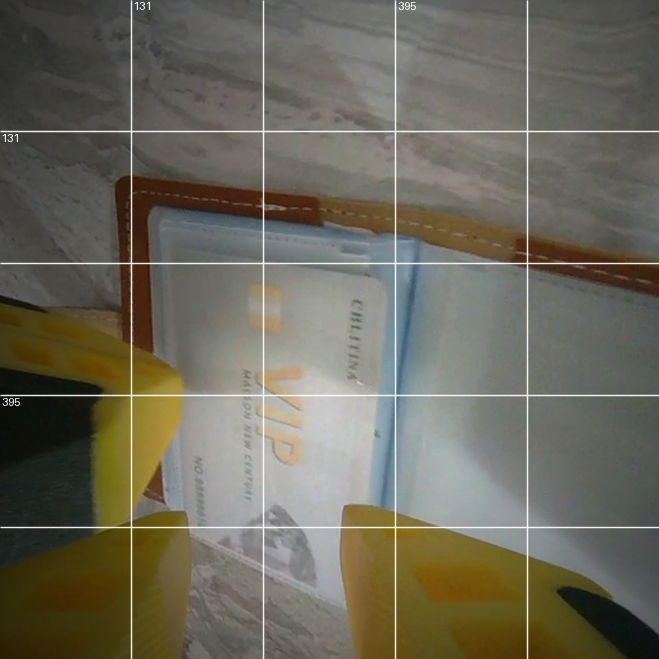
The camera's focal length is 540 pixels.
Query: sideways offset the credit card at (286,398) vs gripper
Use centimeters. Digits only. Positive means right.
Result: 0.5
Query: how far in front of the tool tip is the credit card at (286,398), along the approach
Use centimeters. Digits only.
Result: 3.6
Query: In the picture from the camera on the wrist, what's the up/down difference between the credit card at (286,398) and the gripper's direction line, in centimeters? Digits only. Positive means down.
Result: -0.5
